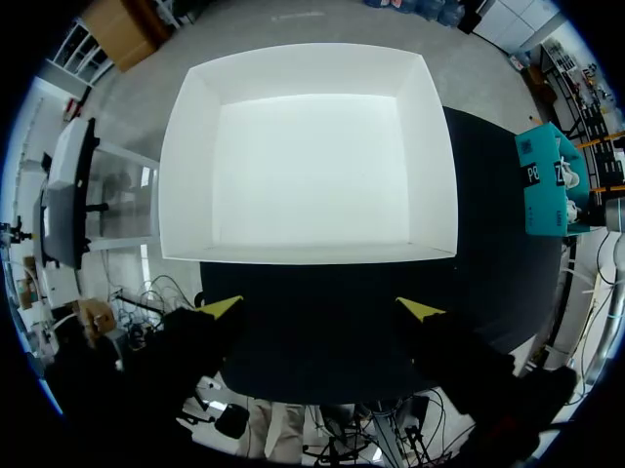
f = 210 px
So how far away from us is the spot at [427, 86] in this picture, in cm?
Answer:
Roughly 21.9 cm from the viewpoint.
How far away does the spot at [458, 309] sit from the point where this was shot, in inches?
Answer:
Somewhere near 13.9 in.
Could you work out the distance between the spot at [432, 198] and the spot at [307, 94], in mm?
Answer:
I get 301 mm.
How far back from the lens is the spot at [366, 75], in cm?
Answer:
About 28.8 cm from the camera.
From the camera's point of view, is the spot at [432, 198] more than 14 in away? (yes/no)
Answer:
No.
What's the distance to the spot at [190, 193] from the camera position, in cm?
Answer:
Roughly 28.3 cm from the viewpoint.
